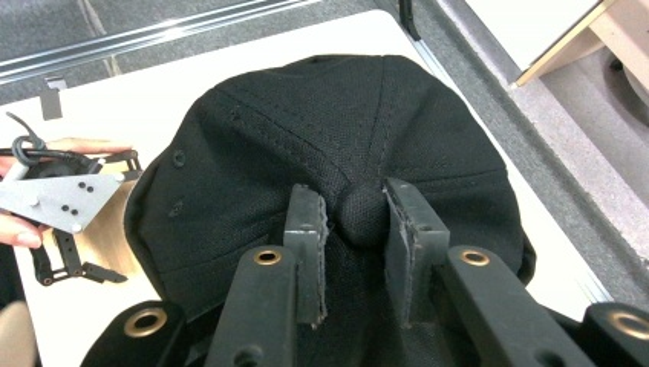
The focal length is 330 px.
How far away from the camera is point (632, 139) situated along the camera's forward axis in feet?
4.631

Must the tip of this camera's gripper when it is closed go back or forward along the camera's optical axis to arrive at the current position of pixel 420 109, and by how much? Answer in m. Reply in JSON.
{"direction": "forward", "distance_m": 0.022}

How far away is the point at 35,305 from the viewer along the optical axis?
33.8cm

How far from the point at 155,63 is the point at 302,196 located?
4.401 feet

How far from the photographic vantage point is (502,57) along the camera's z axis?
1.401 metres

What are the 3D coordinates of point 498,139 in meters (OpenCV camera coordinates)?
(0.691, -0.175, 1.305)

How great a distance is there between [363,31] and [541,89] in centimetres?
124.7

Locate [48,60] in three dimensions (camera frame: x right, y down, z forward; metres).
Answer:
(-0.937, -0.423, 1.123)

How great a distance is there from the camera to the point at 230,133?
0.124 m

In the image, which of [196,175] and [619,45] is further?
[619,45]

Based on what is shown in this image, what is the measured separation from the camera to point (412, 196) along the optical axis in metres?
0.091

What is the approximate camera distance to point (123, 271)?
361 mm

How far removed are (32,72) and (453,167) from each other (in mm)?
1462

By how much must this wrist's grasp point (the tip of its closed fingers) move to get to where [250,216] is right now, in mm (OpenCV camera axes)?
(-34, 3, 1)

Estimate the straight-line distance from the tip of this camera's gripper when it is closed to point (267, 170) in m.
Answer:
0.031

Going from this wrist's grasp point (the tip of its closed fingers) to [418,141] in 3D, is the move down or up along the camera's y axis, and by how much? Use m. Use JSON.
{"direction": "up", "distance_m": 0.024}

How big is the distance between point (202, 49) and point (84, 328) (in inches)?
45.86

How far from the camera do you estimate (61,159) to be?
0.937ft

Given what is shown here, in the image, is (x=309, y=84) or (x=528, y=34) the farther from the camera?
(x=528, y=34)

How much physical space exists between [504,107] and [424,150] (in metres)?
1.458

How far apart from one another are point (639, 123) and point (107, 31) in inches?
87.09

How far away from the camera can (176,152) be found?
145mm

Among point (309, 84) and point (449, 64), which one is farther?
point (449, 64)

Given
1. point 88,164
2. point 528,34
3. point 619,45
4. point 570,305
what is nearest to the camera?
point 88,164

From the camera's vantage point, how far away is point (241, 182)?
122 mm

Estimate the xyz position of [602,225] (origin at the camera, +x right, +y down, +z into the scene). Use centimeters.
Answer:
(105.0, 15.5, 123.9)

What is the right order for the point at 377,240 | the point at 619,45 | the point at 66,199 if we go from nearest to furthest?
the point at 377,240, the point at 66,199, the point at 619,45
